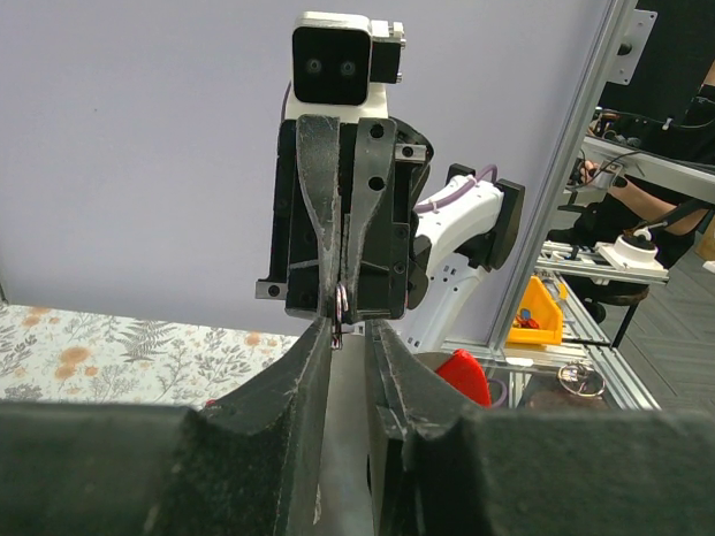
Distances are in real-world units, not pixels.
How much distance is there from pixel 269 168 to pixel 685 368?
8.751 ft

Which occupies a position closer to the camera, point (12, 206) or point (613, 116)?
point (12, 206)

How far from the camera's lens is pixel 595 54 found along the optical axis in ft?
2.18

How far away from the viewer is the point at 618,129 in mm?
912

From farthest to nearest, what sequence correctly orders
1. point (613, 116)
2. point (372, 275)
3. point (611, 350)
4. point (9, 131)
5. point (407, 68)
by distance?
point (611, 350) → point (613, 116) → point (9, 131) → point (407, 68) → point (372, 275)

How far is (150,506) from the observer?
0.03m

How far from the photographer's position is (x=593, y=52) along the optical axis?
0.67m

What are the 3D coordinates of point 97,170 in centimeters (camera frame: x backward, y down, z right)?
(-78.0, -17.1, -45.8)

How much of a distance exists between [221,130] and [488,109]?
0.44 meters

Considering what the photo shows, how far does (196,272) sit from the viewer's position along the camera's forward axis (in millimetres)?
877

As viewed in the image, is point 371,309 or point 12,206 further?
point 12,206

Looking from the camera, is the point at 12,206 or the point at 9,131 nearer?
the point at 9,131

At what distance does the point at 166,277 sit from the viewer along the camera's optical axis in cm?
88.3

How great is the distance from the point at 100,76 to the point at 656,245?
1532 millimetres

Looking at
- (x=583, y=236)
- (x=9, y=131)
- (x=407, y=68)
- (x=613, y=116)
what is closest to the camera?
(x=407, y=68)

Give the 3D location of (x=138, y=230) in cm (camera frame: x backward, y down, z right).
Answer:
(-83.5, -7.0, -41.1)

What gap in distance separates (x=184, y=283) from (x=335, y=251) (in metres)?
0.79

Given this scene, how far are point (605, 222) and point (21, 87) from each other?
1623 millimetres

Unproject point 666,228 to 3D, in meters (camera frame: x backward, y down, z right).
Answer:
(-1.355, -0.121, 0.942)

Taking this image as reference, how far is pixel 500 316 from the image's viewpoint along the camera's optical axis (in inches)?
35.75

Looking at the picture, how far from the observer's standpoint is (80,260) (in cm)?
86.5

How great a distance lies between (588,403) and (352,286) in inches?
33.40

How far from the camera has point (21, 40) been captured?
26.84 inches
